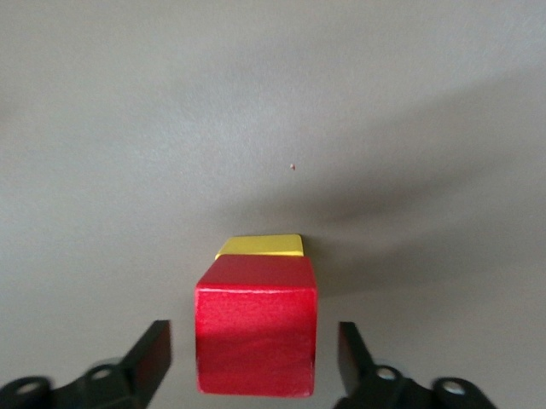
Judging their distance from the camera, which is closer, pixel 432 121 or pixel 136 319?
pixel 432 121

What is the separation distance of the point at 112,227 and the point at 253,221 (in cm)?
10.0

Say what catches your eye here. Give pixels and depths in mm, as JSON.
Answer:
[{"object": "yellow block", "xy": [260, 246], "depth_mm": 203}, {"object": "red block", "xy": [257, 328], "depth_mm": 135}]

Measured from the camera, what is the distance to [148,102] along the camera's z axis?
219 millimetres

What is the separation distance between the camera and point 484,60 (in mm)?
210

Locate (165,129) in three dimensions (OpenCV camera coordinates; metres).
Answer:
(-0.074, -0.053, 0.221)

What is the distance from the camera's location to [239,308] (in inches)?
5.28

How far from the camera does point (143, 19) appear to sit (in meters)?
0.212

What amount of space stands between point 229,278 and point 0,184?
19.8 centimetres

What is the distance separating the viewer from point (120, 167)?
0.739 feet

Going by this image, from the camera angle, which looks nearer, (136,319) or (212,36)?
(212,36)

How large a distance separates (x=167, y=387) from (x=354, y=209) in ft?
0.628

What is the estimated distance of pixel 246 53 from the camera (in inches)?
8.38

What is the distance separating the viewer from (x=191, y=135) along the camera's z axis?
221 millimetres

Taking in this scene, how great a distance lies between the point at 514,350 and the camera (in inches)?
9.33

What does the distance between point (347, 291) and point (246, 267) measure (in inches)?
4.08

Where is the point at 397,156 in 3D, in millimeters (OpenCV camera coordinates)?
(82, -35, 220)
